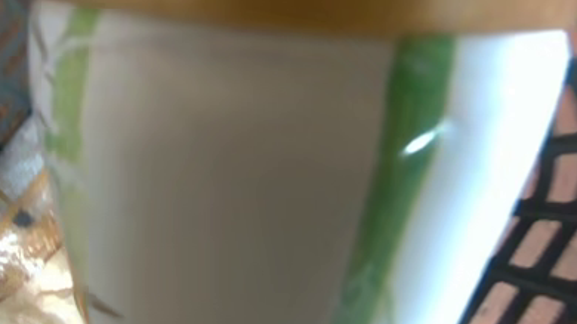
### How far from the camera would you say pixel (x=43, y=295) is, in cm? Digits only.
25.6

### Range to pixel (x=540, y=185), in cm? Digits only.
23.0

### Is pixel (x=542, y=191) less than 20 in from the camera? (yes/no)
Yes

